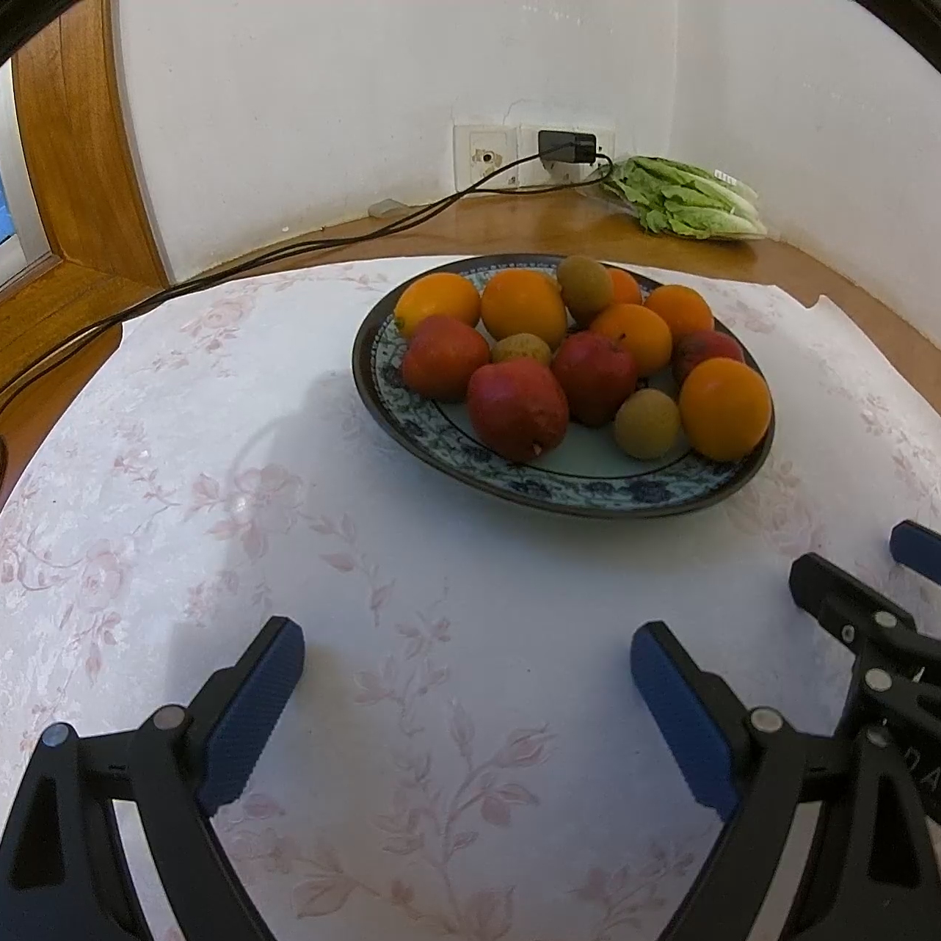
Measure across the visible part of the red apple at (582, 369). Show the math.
Actual span ≈ 2.8 cm
Opposite edges: (558, 351), (623, 401)
Span in the image = √((623 - 558)² + (401 - 351)²) = 82 px
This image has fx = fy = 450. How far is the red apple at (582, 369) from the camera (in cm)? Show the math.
Distance from the camera = focal length · actual span / span in the image = 450 · 2.8 / 82 = 15.4 cm
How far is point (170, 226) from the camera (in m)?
0.295
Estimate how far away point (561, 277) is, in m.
0.164
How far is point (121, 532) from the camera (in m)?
0.137
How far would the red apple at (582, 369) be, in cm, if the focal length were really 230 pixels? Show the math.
Distance from the camera = focal length · actual span / span in the image = 230 · 2.8 / 82 = 7.9 cm
